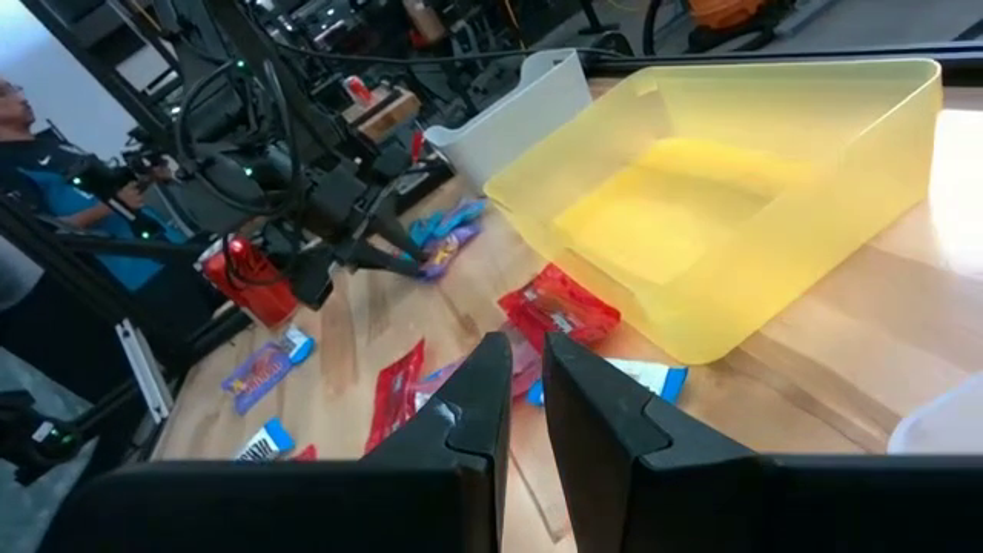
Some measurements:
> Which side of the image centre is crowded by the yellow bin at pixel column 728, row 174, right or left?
right
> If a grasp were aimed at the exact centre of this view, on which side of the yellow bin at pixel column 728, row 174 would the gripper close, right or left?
left
